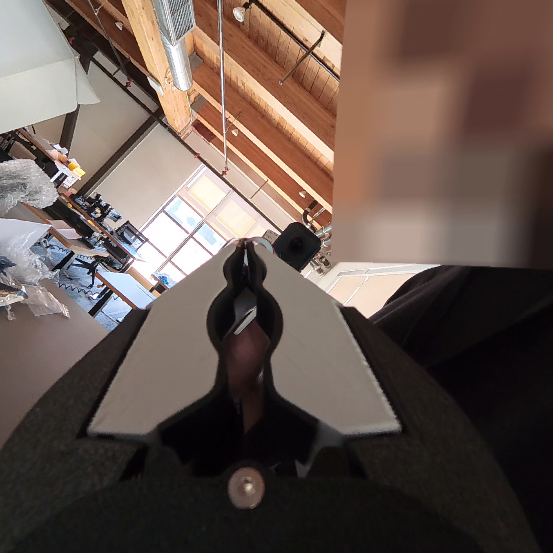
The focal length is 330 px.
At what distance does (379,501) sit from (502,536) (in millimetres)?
19

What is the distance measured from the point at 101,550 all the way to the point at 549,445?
23.4 cm

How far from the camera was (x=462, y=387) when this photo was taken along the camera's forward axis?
9.84 inches

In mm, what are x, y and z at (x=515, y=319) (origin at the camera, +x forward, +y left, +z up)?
(256, -172, -32)

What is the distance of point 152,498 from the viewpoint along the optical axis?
49mm

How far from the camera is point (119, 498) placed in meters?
0.048

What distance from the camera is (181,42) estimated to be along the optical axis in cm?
345.5

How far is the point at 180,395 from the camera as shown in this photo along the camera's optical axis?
0.068m

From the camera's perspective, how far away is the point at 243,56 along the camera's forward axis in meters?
3.565

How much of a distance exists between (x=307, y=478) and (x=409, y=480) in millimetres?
18

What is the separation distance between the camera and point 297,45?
3207 millimetres

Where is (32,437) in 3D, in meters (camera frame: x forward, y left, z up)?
(0.059, 0.046, -0.030)

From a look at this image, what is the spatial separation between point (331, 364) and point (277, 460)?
0.776ft

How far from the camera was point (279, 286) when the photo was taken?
105 mm

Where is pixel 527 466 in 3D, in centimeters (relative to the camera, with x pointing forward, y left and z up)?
(19.3, -13.6, -10.4)

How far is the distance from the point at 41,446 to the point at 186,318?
0.041 meters

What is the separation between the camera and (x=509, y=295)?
26.9cm
